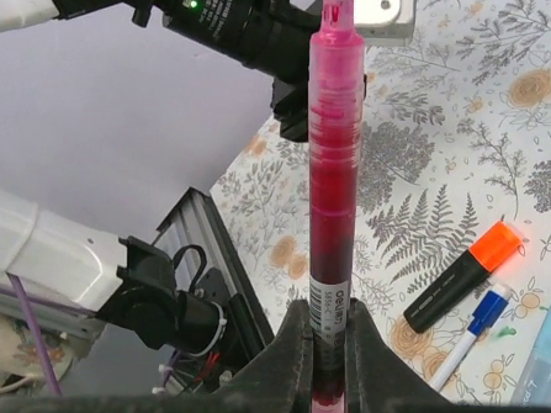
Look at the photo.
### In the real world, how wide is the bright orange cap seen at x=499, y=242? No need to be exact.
24 millimetres

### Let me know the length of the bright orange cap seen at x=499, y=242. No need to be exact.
34 millimetres

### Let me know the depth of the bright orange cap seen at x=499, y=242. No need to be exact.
354 millimetres

